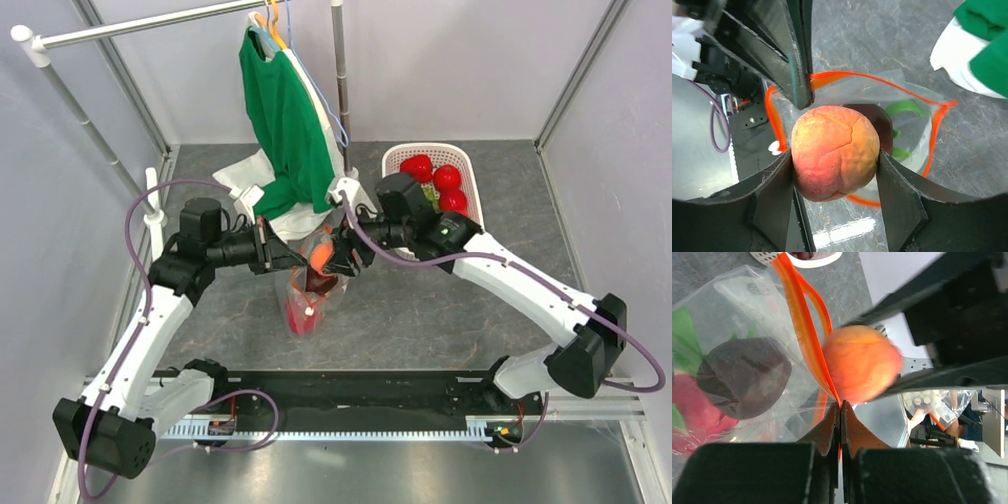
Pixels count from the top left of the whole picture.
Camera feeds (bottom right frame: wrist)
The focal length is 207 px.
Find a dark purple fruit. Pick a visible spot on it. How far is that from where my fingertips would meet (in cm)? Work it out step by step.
Where the fingertips would meet: pixel (840, 404), depth ≈ 14.9 cm
Dark purple fruit: pixel (743, 378), depth ≈ 30.6 cm
Ahead = object depth - fingertip depth = 30.6 - 14.9 = 15.7 cm
Right of the fingertips ≈ -14.7 cm
Down from the fingertips ≈ -2.0 cm
Distance = sqrt(ahead^2 + right^2 + down^2) = sqrt(15.7^2 + (-14.7)^2 + (-2.0)^2) = 21.6 cm
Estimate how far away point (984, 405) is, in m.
0.98
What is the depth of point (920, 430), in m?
3.38
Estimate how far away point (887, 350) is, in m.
0.16
